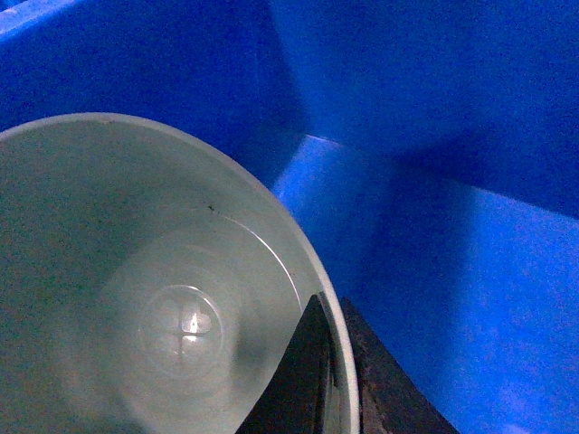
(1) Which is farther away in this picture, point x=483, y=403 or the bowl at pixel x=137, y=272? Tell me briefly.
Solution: Farther: point x=483, y=403
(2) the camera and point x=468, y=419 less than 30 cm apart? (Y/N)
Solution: Y
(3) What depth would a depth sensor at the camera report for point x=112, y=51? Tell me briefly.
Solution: Roughly 19.4 cm from the viewpoint.
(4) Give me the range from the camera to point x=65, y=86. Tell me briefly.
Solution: Somewhere near 17.6 cm.
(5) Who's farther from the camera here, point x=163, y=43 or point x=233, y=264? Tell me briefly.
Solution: I'd go with point x=163, y=43.
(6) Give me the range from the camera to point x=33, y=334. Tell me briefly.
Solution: Roughly 10.9 cm from the viewpoint.
